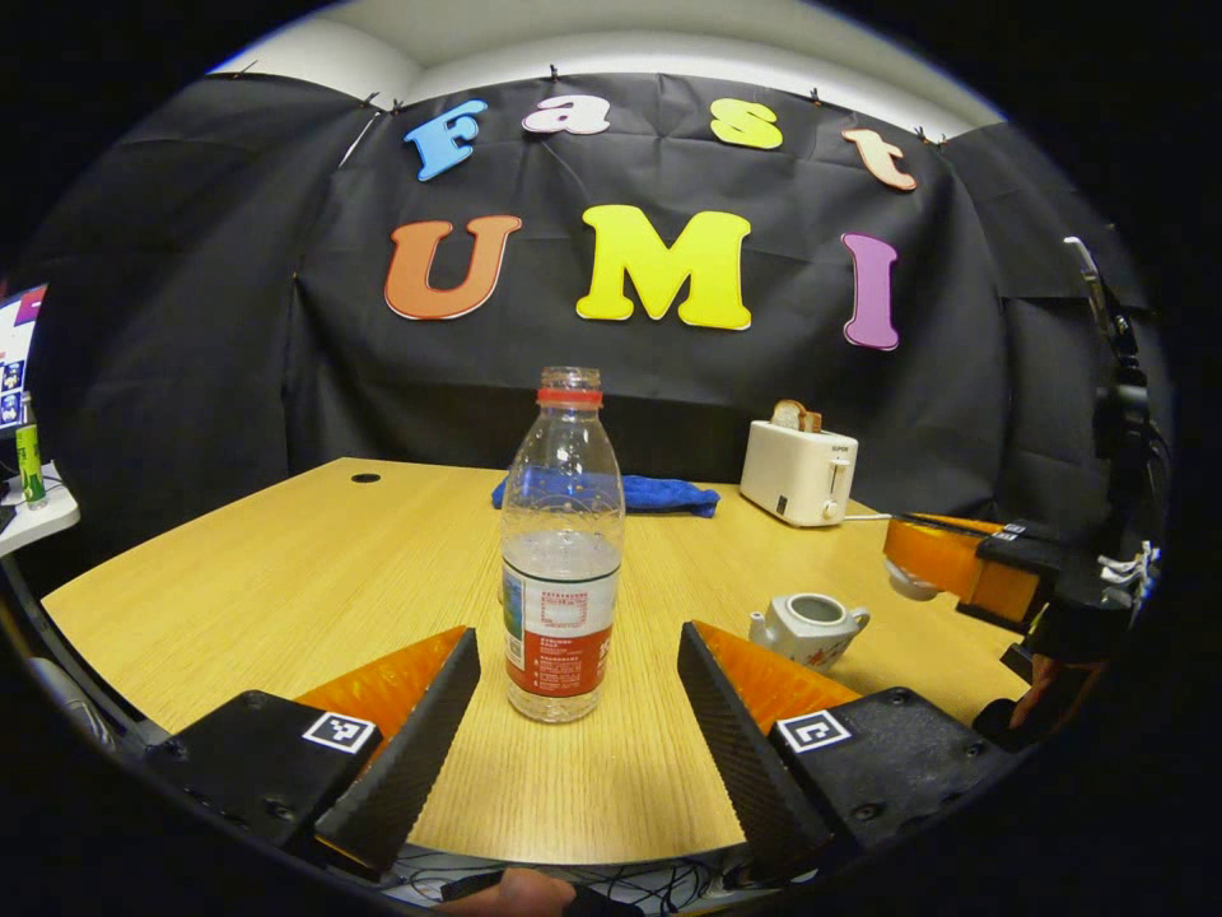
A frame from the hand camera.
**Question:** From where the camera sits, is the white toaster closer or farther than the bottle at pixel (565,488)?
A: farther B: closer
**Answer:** A

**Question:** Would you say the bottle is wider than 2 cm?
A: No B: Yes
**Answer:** B

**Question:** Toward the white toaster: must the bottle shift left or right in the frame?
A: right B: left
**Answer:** A

